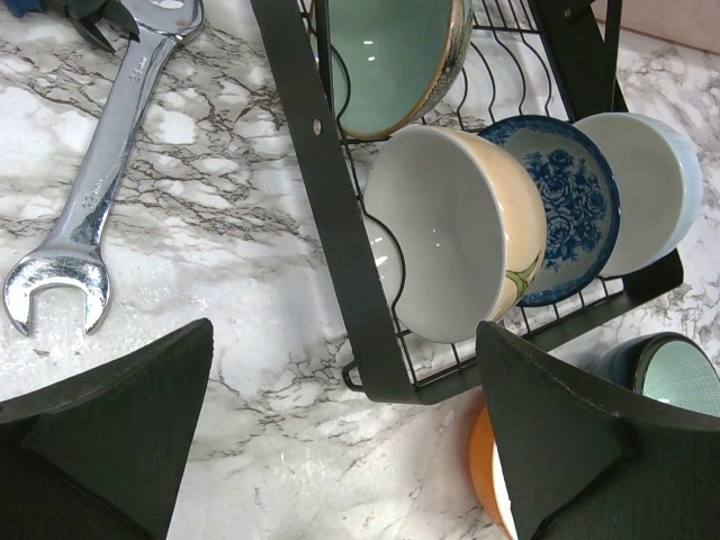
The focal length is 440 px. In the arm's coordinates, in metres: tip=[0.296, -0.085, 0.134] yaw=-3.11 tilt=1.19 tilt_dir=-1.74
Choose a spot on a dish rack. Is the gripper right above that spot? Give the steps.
Dish rack: at (548, 44)
Spot straight below the gripper: (256, 359)
Gap right in the image ≈ 0.244 m
Gap up in the image ≈ 0.292 m
Image right, in the arm's axes = (cos(yaw), sin(yaw)) = (cos(-3.11), sin(-3.11)) = (-1.000, -0.032)
Image up, in the arm's axes = (-sin(yaw), cos(yaw)) = (0.032, -1.000)
Move = gap right · image right + gap up · image up = 0.244 · (-1.000, -0.032) + 0.292 · (0.032, -1.000) = (-0.235, -0.300) m
New position = tip + move = (0.296, -0.085) + (-0.235, -0.300) = (0.061, -0.385) m
Distance to move = √((-0.235)² + (-0.300)²) = 0.381 m
Lined up (within 0.02 m)? 0.381 ≥ 0.02, so no
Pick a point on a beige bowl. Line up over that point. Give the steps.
Beige bowl: at (461, 207)
Spot straight below the gripper: (256, 359)
Gap right in the image ≈ 0.081 m
Gap up in the image ≈ 0.074 m
Image right, in the arm's axes = (cos(yaw), sin(yaw)) = (cos(-3.11), sin(-3.11)) = (-1.000, -0.032)
Image up, in the arm's axes = (-sin(yaw), cos(yaw)) = (0.032, -1.000)
Move = gap right · image right + gap up · image up = 0.081 · (-1.000, -0.032) + 0.074 · (0.032, -1.000) = (-0.079, -0.077) m
New position = tip + move = (0.296, -0.085) + (-0.079, -0.077) = (0.217, -0.162) m
Distance to move = √((-0.079)² + (-0.077)²) = 0.110 m
Lined up before the move (within 0.02 m)? 0.110 ≥ 0.02, so no
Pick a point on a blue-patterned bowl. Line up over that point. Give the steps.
Blue-patterned bowl: at (570, 173)
Spot straight below the gripper: (256, 359)
Gap right in the image ≈ 0.155 m
Gap up in the image ≈ 0.106 m
Image right, in the arm's axes = (cos(yaw), sin(yaw)) = (cos(-3.11), sin(-3.11)) = (-1.000, -0.032)
Image up, in the arm's axes = (-sin(yaw), cos(yaw)) = (0.032, -1.000)
Move = gap right · image right + gap up · image up = 0.155 · (-1.000, -0.032) + 0.106 · (0.032, -1.000) = (-0.152, -0.111) m
New position = tip + move = (0.296, -0.085) + (-0.152, -0.111) = (0.144, -0.196) m
Distance to move = √((-0.152)² + (-0.111)²) = 0.188 m
Lined up before the move (within 0.02 m)? 0.188 ≥ 0.02, so no
